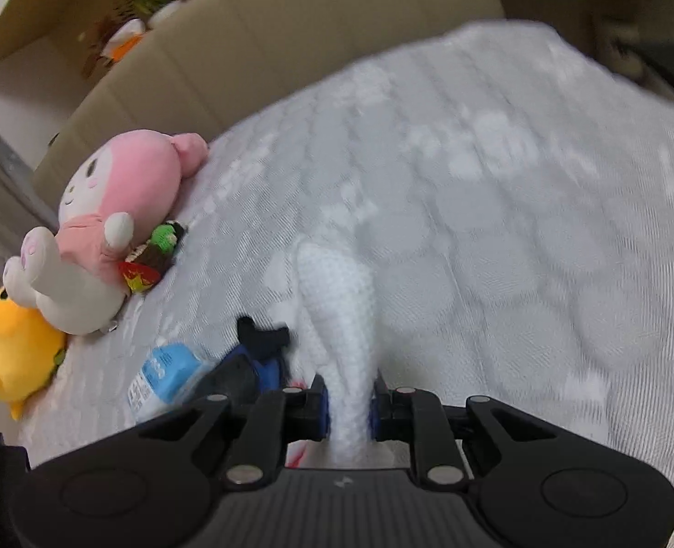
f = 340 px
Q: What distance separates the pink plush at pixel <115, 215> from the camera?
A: 16.5 in.
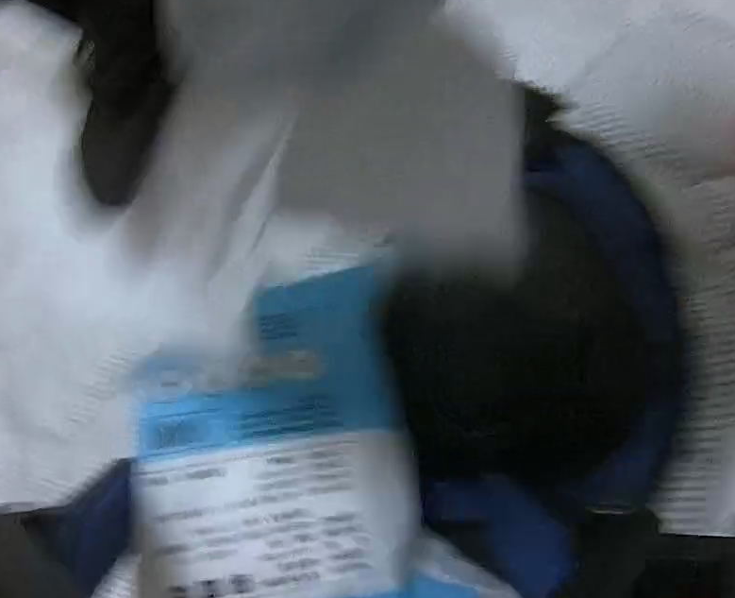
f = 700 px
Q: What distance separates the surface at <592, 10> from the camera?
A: 9.7 in.
